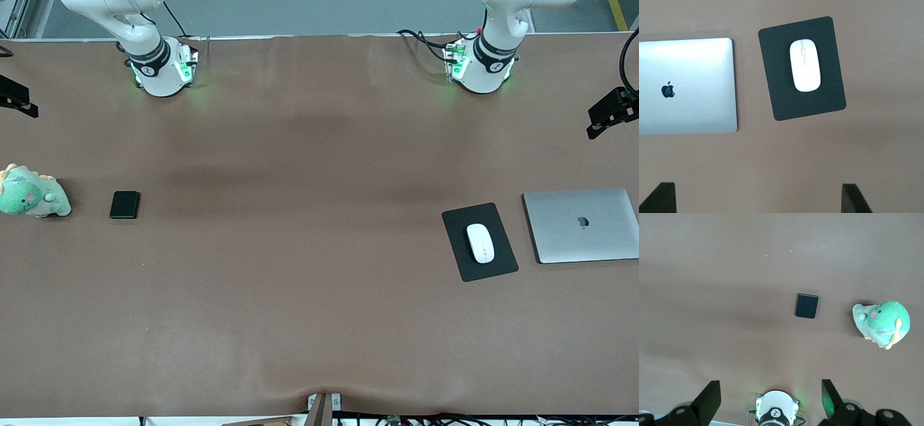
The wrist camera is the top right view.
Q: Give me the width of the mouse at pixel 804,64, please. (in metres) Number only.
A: 0.057
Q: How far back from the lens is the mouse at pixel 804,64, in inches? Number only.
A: 23.5
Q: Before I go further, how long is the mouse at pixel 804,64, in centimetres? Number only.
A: 11.2
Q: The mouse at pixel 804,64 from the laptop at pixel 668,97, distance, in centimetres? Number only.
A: 31.1
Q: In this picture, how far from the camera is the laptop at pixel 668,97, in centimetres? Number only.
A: 63.2
